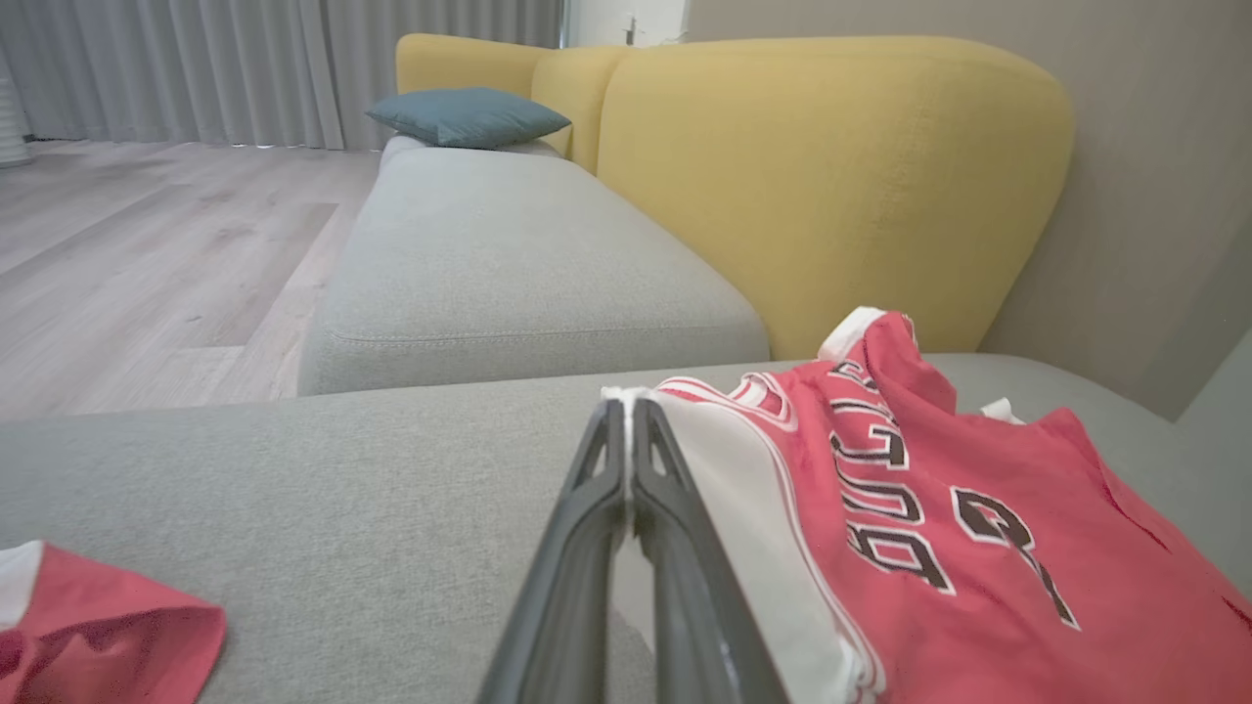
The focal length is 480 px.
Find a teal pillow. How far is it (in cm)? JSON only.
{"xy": [480, 118], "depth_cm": 140.9}
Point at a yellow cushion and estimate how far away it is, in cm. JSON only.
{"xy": [845, 162], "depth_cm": 55.3}
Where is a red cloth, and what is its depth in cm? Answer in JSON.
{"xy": [114, 638], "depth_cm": 15.3}
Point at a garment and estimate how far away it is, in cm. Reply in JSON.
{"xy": [962, 573], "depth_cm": 21.1}
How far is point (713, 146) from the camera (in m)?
0.82
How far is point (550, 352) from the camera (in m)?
0.52
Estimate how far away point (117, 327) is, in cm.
100.3
